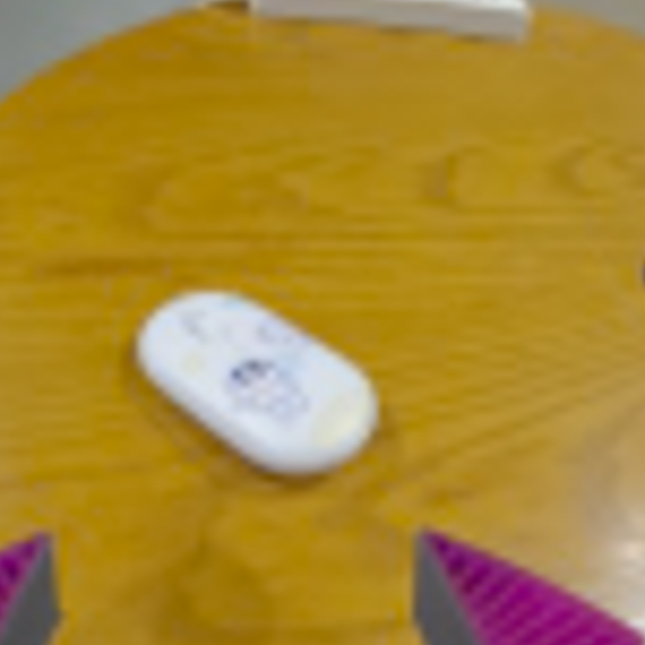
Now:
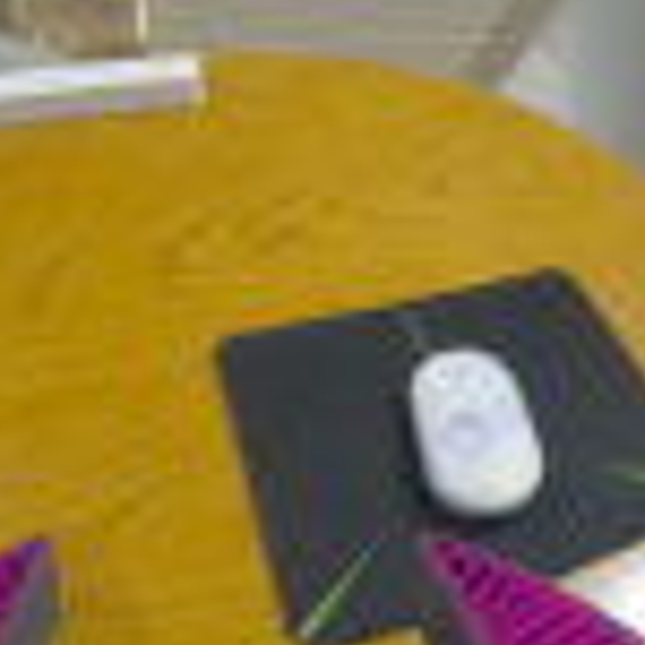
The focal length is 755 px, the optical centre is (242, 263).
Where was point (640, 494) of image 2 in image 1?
out of view
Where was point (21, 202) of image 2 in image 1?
[375, 93]
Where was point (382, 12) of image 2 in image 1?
[587, 7]
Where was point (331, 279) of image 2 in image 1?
out of view
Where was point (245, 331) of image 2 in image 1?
out of view
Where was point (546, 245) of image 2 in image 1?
out of view
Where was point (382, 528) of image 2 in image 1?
out of view
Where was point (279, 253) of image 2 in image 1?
out of view
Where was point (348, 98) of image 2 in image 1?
out of view
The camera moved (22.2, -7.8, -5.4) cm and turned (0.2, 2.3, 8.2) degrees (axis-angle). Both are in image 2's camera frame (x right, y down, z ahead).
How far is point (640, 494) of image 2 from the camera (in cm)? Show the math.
In image 1: out of view, so can't triangulate
Depth by eye ≈ 34.9 cm
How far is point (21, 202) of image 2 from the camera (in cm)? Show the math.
In image 1: (375, 93)
Lens distortion: too large to triangulate
Depth by eye ≈ 55.9 cm
